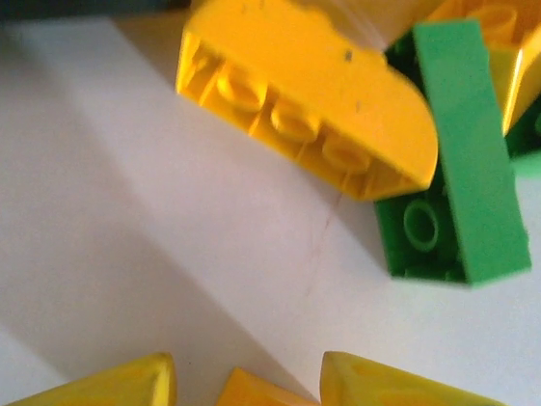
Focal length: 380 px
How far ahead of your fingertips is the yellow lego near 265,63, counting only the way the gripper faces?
about 0.016 metres
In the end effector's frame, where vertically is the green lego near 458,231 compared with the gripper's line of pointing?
0.034 metres up
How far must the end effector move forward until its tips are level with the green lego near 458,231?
about 0.010 metres
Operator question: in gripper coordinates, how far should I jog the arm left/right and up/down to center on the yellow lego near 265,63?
0.003 metres right, then 0.069 metres up
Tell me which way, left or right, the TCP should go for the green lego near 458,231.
right
